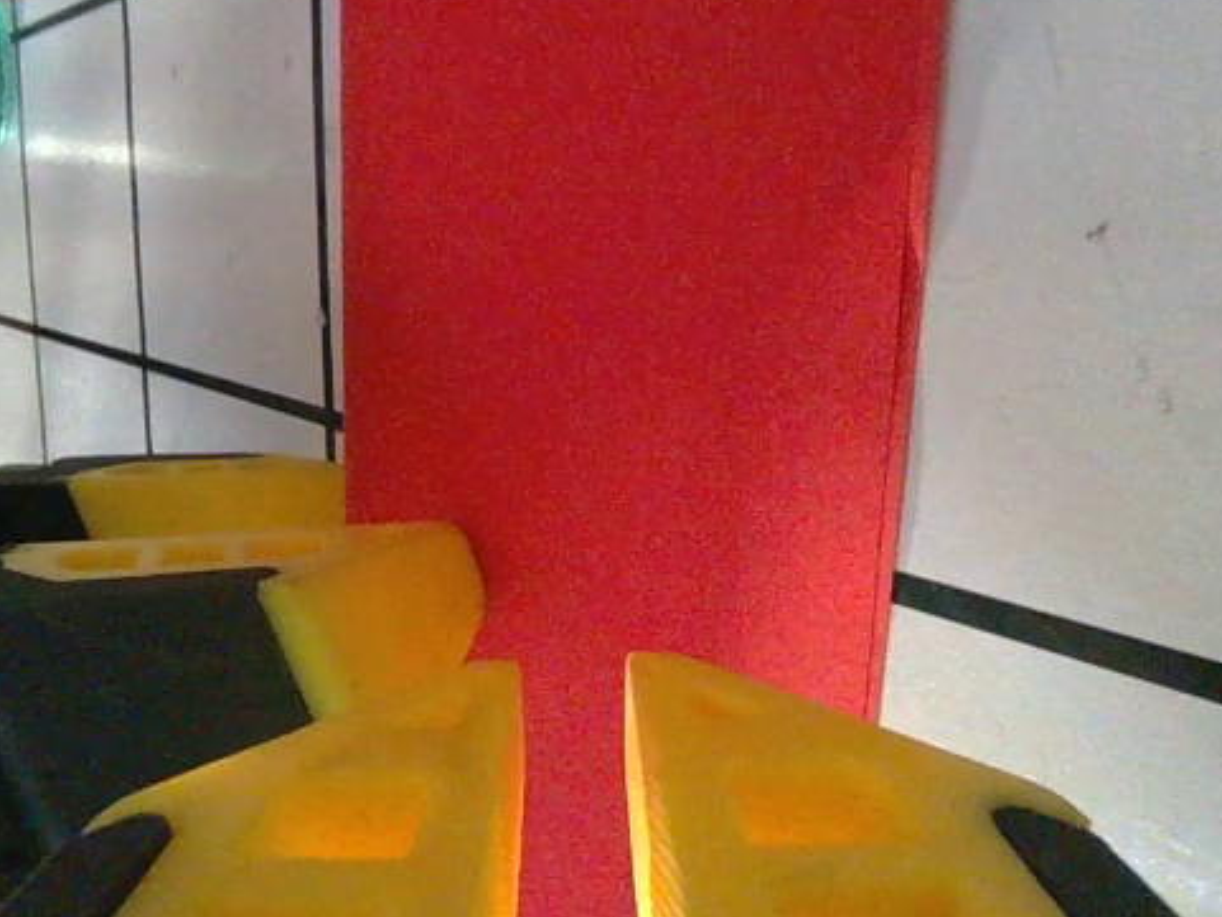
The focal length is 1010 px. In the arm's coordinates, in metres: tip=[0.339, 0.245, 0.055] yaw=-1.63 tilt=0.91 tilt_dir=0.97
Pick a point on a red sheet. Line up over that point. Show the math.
Red sheet: at (646, 41)
Going straight down, the gripper lands at: (823, 609)
Gap right in the image ≈ -0.021 m
Gap up in the image ≈ 0.071 m
Image right, in the arm's axes = (cos(yaw), sin(yaw)) = (cos(-1.63), sin(-1.63)) = (-0.059, -0.998)
Image up, in the arm's axes = (-sin(yaw), cos(yaw)) = (0.998, -0.059)
Move = gap right · image right + gap up · image up = -0.021 · (-0.059, -0.998) + 0.071 · (0.998, -0.059) = (0.072, 0.017) m
Goal = tip + move = (0.339, 0.245) + (0.072, 0.017) = (0.411, 0.262) m
Distance to move = √(0.072² + 0.017²) = 0.074 m
Already lined up (within 0.02 m)? 0.074 ≥ 0.02, so no
